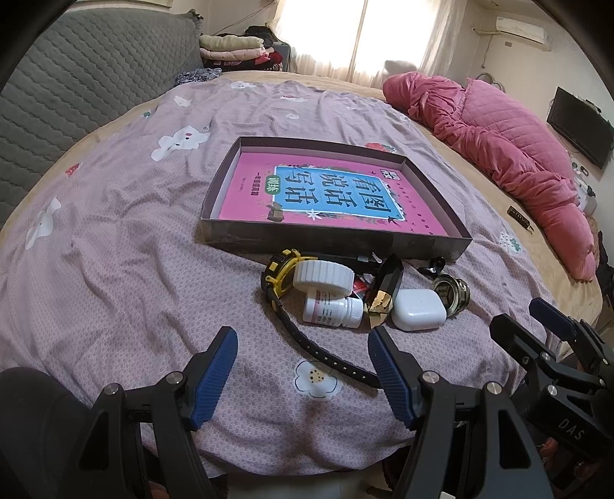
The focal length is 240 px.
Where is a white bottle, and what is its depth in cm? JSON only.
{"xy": [327, 309], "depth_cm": 17.9}
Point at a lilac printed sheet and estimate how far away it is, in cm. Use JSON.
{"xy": [114, 288], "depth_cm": 16.7}
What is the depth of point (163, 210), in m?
0.25
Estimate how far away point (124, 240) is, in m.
0.20
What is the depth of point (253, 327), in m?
0.17
